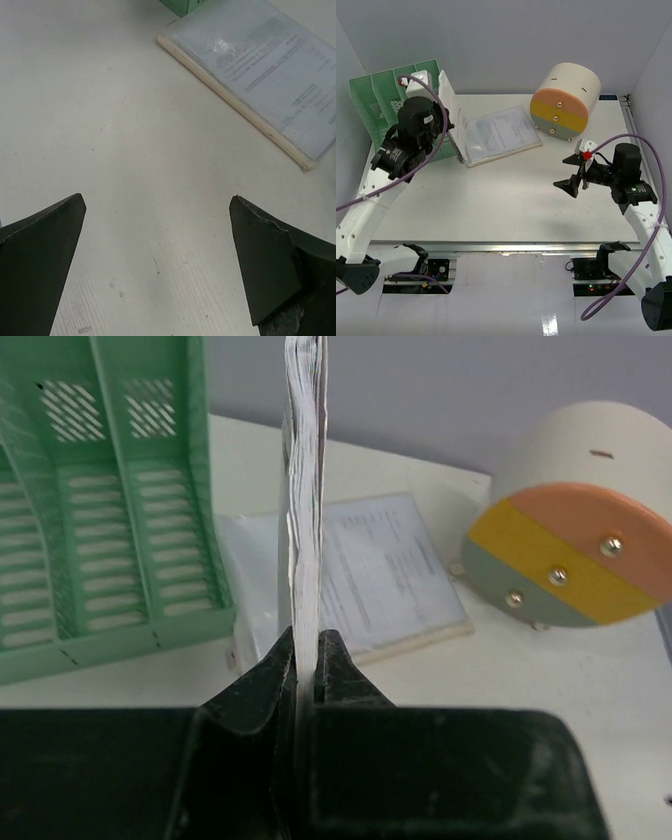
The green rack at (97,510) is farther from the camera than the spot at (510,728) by 0.487 m.
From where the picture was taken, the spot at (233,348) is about 0.548 m away.
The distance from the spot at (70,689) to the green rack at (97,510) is 0.219 m.
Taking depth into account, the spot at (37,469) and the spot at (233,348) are 0.283 m apart.
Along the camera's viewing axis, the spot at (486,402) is 0.634 m out.
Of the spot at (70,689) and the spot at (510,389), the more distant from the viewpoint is the spot at (510,389).
